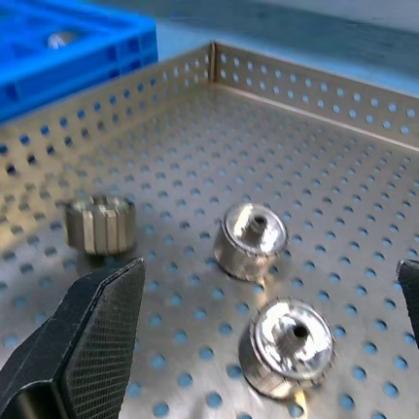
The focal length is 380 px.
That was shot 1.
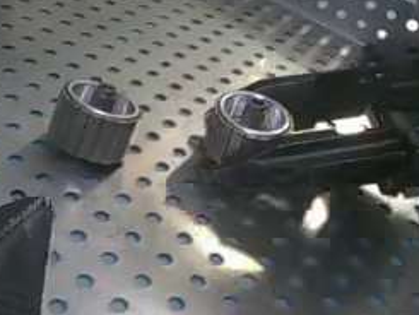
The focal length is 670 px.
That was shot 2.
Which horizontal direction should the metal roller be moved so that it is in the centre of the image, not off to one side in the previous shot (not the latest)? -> right
